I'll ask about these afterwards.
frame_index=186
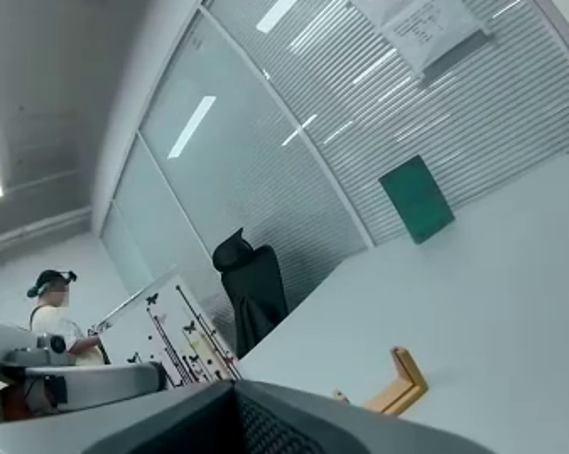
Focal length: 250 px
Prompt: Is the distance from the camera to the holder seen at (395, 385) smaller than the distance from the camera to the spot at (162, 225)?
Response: Yes.

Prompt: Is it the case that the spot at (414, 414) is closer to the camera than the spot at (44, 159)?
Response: Yes.

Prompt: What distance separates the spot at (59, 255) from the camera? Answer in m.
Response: 2.84 metres.

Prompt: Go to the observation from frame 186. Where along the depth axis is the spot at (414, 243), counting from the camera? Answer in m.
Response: 0.88 metres.

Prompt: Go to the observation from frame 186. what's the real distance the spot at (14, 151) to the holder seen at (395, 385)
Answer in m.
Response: 4.15 metres.

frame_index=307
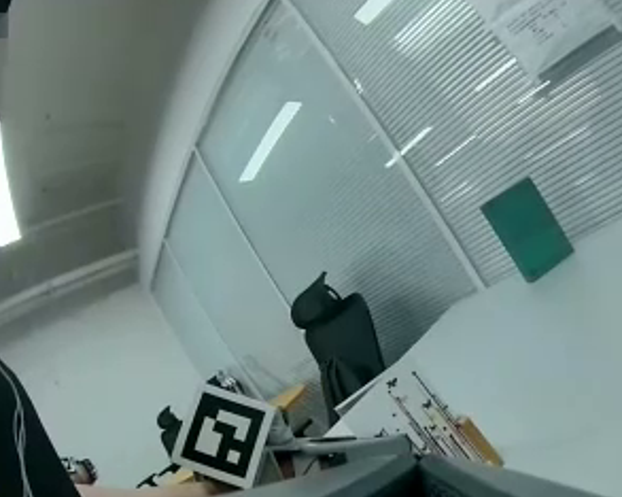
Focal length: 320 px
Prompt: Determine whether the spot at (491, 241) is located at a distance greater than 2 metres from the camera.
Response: No.

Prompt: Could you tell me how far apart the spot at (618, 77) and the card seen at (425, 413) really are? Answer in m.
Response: 1.06 metres.

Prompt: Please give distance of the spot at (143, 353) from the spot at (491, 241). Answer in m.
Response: 3.76 metres.

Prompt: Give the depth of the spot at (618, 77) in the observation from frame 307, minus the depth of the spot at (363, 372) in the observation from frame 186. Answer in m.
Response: 0.22 metres.

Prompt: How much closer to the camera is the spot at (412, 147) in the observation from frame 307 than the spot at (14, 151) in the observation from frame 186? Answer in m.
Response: 0.98 metres.

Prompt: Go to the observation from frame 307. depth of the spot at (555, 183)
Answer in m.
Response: 0.81 metres.

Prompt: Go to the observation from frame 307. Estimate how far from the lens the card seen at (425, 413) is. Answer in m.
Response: 0.27 metres.

